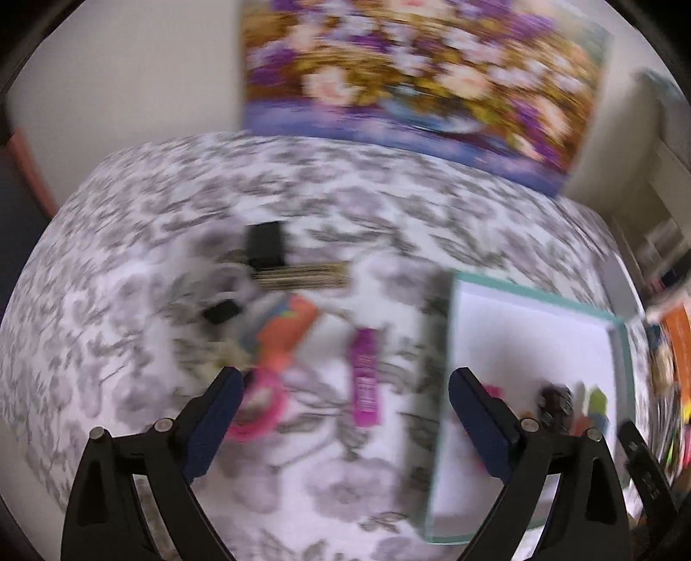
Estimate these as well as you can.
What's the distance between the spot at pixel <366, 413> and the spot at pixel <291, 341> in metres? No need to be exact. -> 0.08 metres.
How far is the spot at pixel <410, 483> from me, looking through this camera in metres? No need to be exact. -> 0.16 metres.
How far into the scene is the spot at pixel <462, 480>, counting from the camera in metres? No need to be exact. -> 0.16 metres.
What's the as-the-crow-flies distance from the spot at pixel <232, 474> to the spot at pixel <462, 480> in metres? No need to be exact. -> 0.18 metres.
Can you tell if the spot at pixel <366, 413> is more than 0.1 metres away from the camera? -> Yep.
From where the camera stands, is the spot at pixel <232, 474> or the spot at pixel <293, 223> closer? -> The spot at pixel <232, 474>.
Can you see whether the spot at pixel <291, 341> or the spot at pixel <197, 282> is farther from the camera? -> The spot at pixel <197, 282>.
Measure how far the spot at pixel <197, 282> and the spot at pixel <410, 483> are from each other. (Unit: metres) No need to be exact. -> 0.26 metres.
